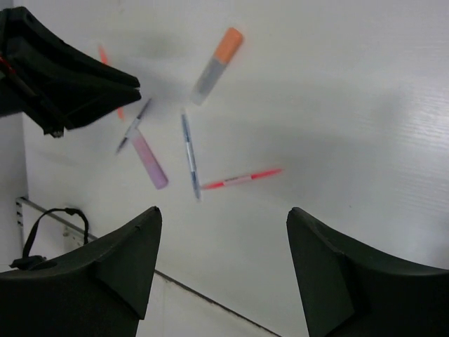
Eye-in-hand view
**Question:** Should the robot move its gripper left or right to line up with the blue pen at (191, 158)? Answer in JSON.
**Answer:** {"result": "left"}

**Question:** Need to move the gripper away from the orange cap at (233, 38) — which way sideways should it go? Answer in JSON.
**Answer:** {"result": "left"}

**Question:** do the fingertips overshoot the orange cap at (233, 38) when the gripper goes 0.1 m forward? Answer in JSON.
**Answer:** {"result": false}

**Question:** The orange cap at (233, 38) doesn't move. Which direction in the frame, up or down, does the blue pen at (191, 158) have to travel to reach it? Answer in JSON.
**Answer:** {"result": "up"}

